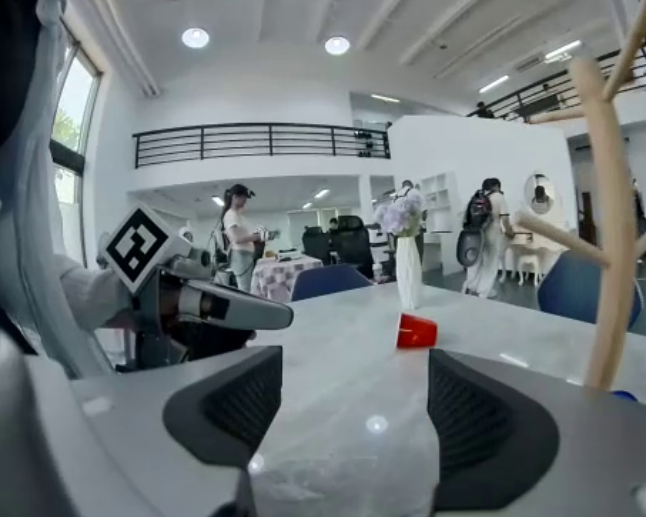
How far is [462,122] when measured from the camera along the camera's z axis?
9.510ft

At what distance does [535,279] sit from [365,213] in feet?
12.892

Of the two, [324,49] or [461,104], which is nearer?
[324,49]

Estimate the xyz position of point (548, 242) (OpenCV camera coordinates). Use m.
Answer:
(2.632, -0.155, 1.726)

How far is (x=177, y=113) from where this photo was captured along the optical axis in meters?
3.865

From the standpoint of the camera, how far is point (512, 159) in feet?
7.355

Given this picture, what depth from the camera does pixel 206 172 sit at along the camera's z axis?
432.3 centimetres

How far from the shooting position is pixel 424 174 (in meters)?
4.126

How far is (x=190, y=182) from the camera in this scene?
4283 millimetres

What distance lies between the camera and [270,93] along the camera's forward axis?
4345mm

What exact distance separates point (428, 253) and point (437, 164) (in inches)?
71.84

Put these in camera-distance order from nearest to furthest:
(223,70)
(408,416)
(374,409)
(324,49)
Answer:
(408,416), (374,409), (223,70), (324,49)

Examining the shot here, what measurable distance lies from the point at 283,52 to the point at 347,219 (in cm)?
536.3

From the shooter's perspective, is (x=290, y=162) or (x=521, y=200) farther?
(x=290, y=162)

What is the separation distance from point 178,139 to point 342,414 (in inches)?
226.27

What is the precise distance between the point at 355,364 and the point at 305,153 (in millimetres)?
5147

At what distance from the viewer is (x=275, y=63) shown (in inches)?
167.02

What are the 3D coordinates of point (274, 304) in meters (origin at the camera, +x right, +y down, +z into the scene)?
(-0.049, 0.046, 0.214)

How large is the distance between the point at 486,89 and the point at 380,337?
9.200 meters

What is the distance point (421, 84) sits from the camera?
17.317ft

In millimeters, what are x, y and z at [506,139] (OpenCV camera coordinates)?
(2705, -1784, 2238)

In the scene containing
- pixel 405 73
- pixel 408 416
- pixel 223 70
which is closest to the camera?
pixel 408 416

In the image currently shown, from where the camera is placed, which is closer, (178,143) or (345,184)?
(178,143)
